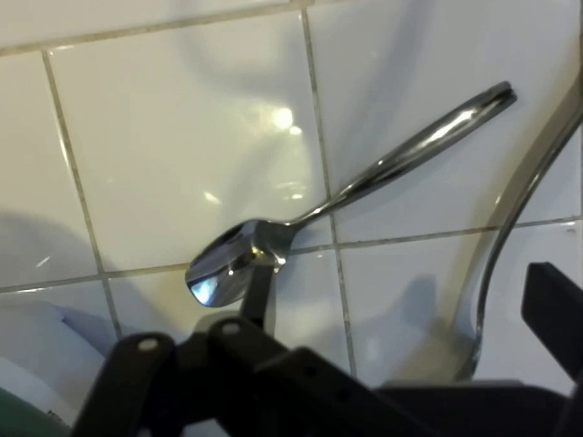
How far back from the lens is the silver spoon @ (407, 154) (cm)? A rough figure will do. 20 cm.
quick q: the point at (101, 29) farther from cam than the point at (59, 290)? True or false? False.
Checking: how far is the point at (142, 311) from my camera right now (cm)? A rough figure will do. 23 cm.
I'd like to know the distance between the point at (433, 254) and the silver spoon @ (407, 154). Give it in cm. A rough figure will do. 5 cm.
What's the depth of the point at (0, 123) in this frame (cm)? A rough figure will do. 22 cm.
